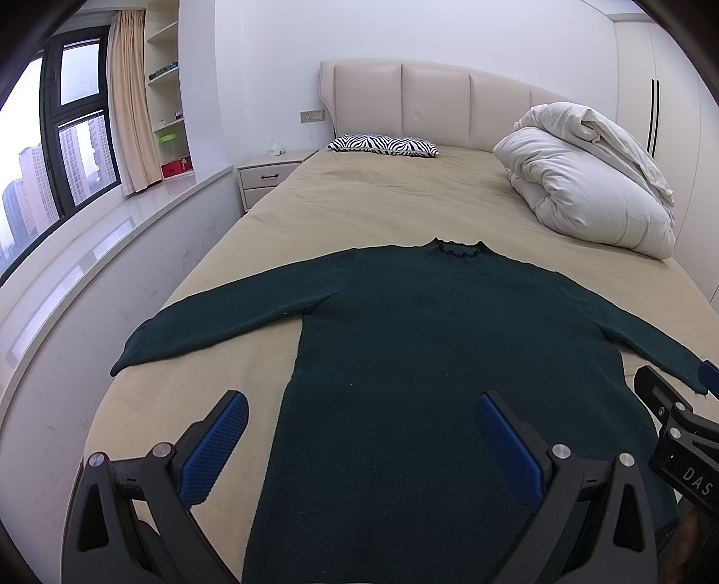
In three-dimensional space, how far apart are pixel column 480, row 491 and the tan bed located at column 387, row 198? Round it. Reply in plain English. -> The Euclidean distance from pixel column 480, row 491 to the tan bed located at column 387, row 198 measures 71 cm.
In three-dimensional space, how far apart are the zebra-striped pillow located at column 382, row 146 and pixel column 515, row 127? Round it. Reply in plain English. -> The Euclidean distance from the zebra-striped pillow located at column 382, row 146 to pixel column 515, row 127 measures 73 cm.
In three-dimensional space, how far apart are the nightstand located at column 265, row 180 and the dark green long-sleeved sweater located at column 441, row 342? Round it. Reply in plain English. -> The Euclidean distance from the nightstand located at column 265, row 180 to the dark green long-sleeved sweater located at column 441, row 342 measures 178 cm.
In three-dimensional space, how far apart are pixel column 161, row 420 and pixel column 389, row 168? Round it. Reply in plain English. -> The Euclidean distance from pixel column 161, row 420 to pixel column 389, row 168 measures 109 cm.
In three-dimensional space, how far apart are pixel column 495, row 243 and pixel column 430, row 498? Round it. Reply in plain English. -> The Euclidean distance from pixel column 495, row 243 to pixel column 430, row 498 measures 51 cm.
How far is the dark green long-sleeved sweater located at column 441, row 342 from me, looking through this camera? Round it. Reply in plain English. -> The range from the camera to the dark green long-sleeved sweater located at column 441, row 342 is 31 cm.
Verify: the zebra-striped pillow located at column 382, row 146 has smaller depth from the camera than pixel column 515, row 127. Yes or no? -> No
